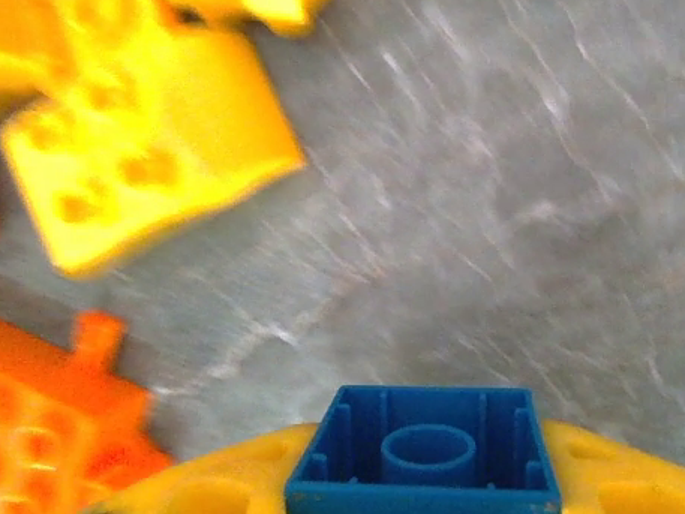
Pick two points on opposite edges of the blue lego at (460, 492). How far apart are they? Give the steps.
Real size ≈ 3.1 cm
Endpoints: (285, 492), (558, 492)
Size in the image = 558 - 285 = 273 px
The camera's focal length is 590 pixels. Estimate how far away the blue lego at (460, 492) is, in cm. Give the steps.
Depth = focal length × real size / size in the image = 590 × 3.1 / 273 = 6.7 cm
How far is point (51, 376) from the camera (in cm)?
13.2
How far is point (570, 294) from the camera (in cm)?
11.8
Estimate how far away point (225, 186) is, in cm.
11.8
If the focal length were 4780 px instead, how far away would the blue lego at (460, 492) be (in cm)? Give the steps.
Depth = focal length × real size / size in the image = 4780 × 3.1 / 273 = 54.3 cm
